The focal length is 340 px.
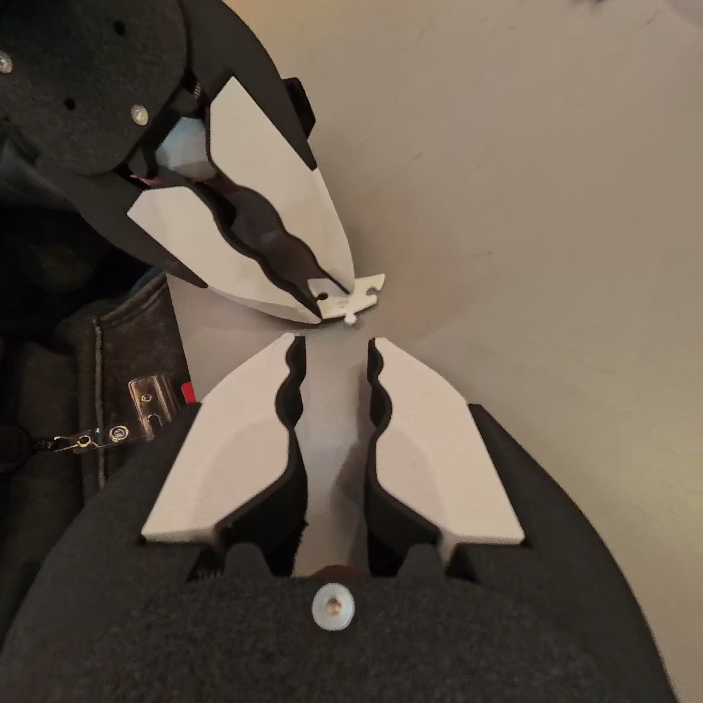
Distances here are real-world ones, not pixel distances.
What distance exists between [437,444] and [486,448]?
0.011 meters

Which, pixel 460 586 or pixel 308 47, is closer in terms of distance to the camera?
pixel 460 586

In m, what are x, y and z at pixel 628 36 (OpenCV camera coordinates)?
(0.129, -0.146, 0.175)

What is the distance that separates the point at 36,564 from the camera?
171 millimetres

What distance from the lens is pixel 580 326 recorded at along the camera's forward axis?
0.139m

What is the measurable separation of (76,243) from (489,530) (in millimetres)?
356

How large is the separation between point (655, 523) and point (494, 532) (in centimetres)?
8.9

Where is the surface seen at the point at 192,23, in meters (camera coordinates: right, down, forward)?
(-0.054, -0.109, 0.119)

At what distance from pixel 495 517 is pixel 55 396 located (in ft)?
0.902

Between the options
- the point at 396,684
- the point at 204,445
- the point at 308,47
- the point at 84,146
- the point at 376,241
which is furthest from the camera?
the point at 308,47

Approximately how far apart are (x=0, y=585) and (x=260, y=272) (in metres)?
0.205

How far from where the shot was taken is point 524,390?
0.138m

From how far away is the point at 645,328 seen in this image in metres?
0.131

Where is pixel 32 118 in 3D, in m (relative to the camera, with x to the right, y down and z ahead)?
(-0.111, -0.080, 0.120)

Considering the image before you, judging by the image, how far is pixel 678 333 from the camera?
0.417 feet

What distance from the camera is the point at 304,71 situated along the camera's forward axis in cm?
25.6

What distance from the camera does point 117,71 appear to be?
0.118 metres

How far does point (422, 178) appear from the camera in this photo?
0.620 feet

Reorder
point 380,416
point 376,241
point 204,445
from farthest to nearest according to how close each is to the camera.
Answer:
point 376,241
point 380,416
point 204,445

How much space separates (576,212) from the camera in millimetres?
155

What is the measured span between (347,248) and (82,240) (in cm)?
25.8

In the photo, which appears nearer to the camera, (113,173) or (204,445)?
(204,445)

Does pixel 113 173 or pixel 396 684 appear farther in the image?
pixel 113 173
